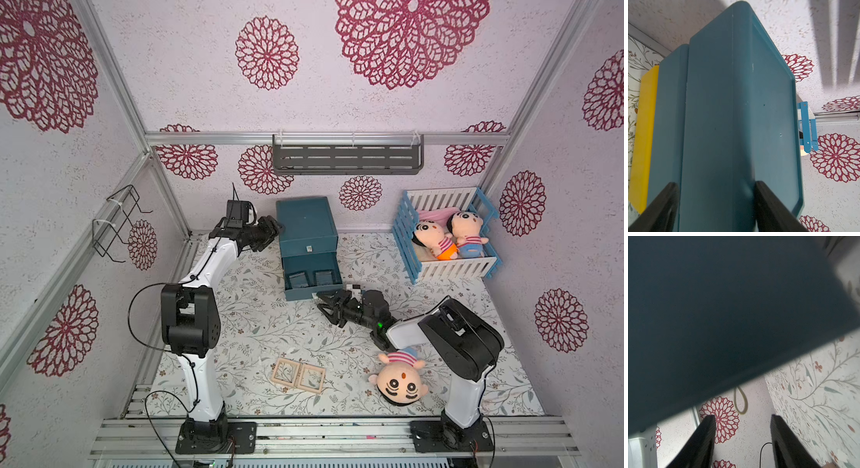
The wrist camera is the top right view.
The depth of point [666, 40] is 10.4 inches.
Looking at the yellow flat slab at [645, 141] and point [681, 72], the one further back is the yellow flat slab at [645, 141].
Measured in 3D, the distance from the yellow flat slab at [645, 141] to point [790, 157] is 8.2 inches.
